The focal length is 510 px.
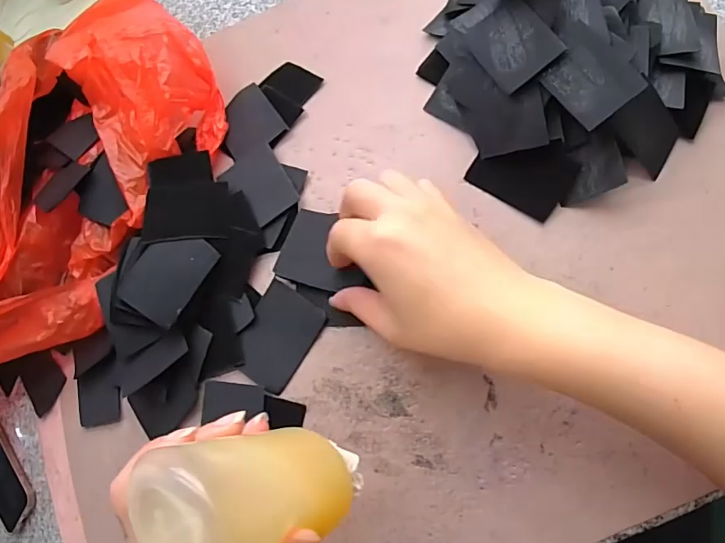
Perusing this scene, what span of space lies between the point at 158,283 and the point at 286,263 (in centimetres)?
9.5

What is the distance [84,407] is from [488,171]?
0.372 meters

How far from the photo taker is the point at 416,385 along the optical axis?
0.317 meters

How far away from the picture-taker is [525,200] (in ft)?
1.081

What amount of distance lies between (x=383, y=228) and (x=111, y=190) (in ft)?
0.857

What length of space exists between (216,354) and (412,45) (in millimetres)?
287

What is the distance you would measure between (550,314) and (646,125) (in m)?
0.181

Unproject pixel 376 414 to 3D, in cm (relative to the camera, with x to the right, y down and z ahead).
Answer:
(0.8, 9.3, 31.8)

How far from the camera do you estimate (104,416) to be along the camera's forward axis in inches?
14.26

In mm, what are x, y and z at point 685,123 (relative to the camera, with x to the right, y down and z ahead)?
(236, -124, 314)

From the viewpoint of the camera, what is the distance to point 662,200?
1.016 feet

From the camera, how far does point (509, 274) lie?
9.91 inches

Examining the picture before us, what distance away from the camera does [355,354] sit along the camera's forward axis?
0.332m

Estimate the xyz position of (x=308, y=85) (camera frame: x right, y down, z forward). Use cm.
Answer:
(-4.9, -15.5, 39.8)

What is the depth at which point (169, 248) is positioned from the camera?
13.64 inches

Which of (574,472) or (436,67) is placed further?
(436,67)

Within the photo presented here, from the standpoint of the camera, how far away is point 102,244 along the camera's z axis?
0.369 metres

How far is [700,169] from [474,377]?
0.232 m

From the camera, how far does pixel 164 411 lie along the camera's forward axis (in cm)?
34.6
